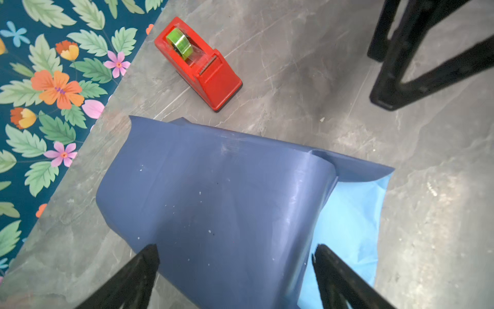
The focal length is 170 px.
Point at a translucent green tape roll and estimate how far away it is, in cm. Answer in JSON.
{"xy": [175, 37], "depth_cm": 25.8}
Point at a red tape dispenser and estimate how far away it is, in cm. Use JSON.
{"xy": [198, 61], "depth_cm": 24.7}
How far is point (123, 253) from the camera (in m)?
0.26
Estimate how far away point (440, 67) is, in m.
0.08
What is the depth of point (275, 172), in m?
0.13
